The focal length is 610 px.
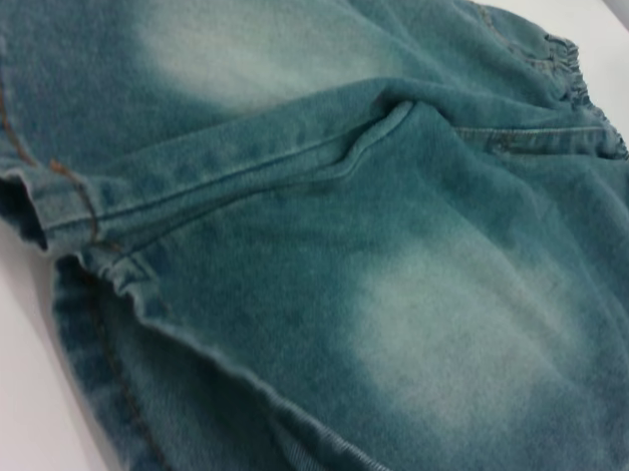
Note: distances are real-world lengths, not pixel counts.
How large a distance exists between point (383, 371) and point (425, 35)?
28.0cm

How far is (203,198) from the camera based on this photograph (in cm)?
23.5

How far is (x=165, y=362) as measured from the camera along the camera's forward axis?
0.689ft

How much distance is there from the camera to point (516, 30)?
518 millimetres

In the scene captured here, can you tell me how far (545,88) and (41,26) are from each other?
0.387 meters

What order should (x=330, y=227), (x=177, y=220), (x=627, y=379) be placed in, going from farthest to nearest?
1. (x=627, y=379)
2. (x=330, y=227)
3. (x=177, y=220)

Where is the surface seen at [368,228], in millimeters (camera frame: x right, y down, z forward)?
(27, -3, 301)

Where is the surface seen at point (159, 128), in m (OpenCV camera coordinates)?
(-0.067, -0.046, 0.266)

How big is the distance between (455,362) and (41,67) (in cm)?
21.9

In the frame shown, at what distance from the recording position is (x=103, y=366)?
0.201 metres

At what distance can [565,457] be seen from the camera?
29.1 cm

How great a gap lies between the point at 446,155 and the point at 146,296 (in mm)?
205

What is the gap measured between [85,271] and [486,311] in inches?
7.92

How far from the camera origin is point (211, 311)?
0.230 m

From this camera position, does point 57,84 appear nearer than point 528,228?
Yes

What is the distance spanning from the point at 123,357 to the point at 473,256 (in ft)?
0.666

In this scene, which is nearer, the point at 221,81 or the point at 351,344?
the point at 351,344

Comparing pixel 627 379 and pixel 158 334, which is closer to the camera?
pixel 158 334

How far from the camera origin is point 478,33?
0.468 meters

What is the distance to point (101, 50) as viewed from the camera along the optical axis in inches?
10.61

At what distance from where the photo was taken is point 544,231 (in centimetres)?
38.8

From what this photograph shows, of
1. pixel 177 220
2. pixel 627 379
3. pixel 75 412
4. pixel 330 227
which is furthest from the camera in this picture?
pixel 627 379

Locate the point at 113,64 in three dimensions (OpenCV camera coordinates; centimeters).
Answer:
(-8.8, -7.5, 27.0)
